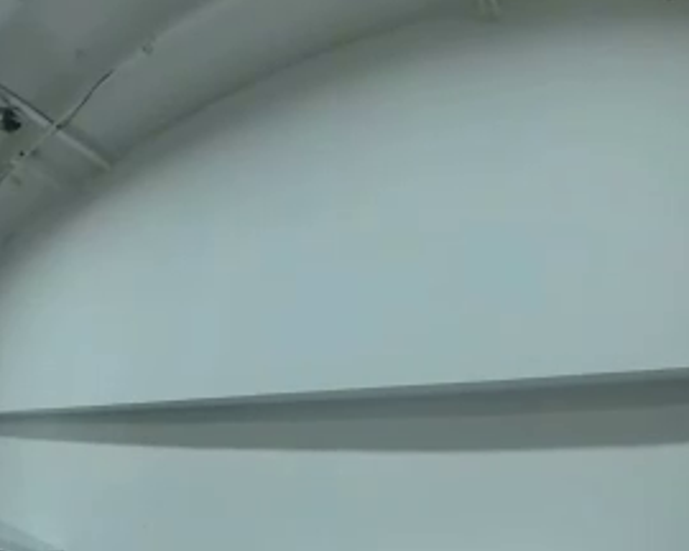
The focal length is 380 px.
[request] Please report the distance between the lens and the surface at <37, 470>.
[reply] 167.1 cm.
[request] What's the distance from my viewpoint to the surface at <348, 103>?
[reply] 151.8 cm.
[request] In this picture, how far from the camera is the surface at <529, 230>?
[reply] 96.2 cm.
[request] What's the camera depth reading for the surface at <368, 381>?
[reply] 93.3 cm.
